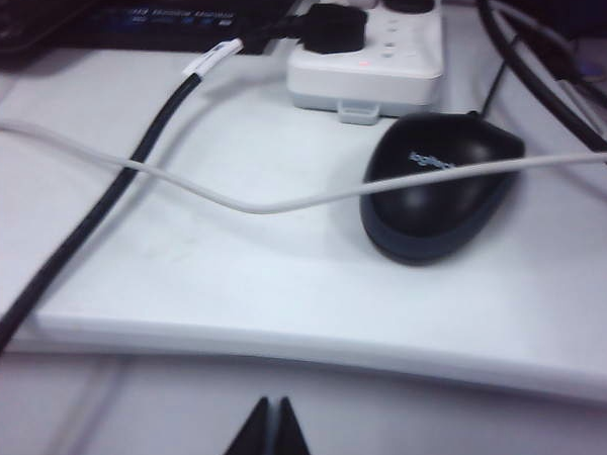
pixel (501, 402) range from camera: 0.190 metres
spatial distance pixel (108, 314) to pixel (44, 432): 0.053 metres
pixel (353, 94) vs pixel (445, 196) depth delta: 0.086 metres
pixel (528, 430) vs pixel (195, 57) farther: pixel (195, 57)
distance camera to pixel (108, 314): 0.175 metres
